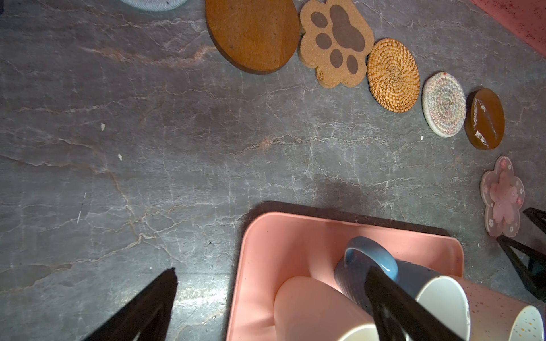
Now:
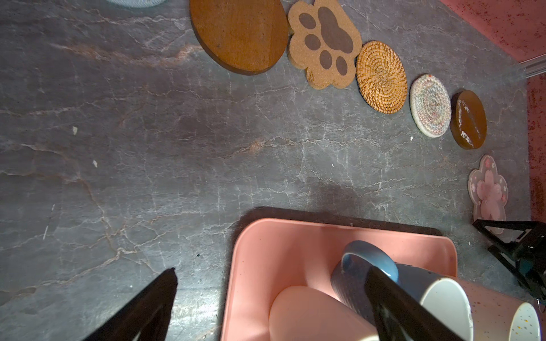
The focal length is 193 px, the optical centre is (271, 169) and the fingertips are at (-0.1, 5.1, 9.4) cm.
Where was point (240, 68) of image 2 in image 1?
[252, 68]
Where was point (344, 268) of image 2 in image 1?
[346, 262]
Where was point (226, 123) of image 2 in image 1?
[238, 120]
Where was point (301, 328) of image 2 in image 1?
[303, 314]
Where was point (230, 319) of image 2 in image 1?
[238, 303]
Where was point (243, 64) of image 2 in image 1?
[255, 64]
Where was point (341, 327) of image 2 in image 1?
[341, 316]
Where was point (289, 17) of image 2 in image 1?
[300, 16]
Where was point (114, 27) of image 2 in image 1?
[137, 30]
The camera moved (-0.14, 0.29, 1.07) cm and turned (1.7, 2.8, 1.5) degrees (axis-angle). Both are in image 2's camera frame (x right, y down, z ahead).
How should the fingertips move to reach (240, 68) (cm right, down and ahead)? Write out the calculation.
In image 1: (252, 68)
Lens distortion: small
Corrected for the turn = (252, 68) rotated by (-1.7, -2.8, -1.5) degrees = (240, 75)
Disparity in y = 75 - 68 = 7 px, too small to triangulate
Depth by eye ≈ 20.6 cm
Right of the camera ≈ -3.3 cm
Down from the camera ≈ -10.1 cm
From the fingertips = (right, down, depth) - fingertips = (-3.3, -10.1, 20.6) - (-0.1, 5.1, 9.4) = (-3.2, -15.2, 11.2) cm
Would closing now pinch that exact spot? no
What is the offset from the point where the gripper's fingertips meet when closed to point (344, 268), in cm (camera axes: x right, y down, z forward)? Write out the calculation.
In image 1: (346, 262)
Lens distortion: small
Corrected for the turn = (346, 262) rotated by (-1.7, -2.8, -1.5) degrees = (339, 266)
Disparity in x = 339 - 344 = -5 px, too small to triangulate
Depth by eye ≈ 21.7 cm
Right of the camera ≈ 8.2 cm
Down from the camera ≈ 10.4 cm
From the fingertips = (right, down, depth) - fingertips = (8.2, 10.4, 21.7) - (-0.1, 5.1, 9.4) = (8.3, 5.3, 12.3) cm
Would closing now pinch that exact spot? no
